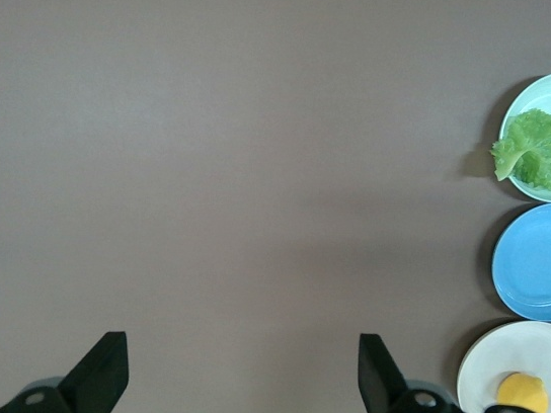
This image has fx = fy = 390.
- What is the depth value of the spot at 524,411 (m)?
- 0.097 m
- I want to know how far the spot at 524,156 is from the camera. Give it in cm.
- 61.4 cm
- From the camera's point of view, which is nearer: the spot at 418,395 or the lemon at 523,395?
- the spot at 418,395
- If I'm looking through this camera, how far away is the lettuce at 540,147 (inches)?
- 24.0 in
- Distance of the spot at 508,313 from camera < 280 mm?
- no
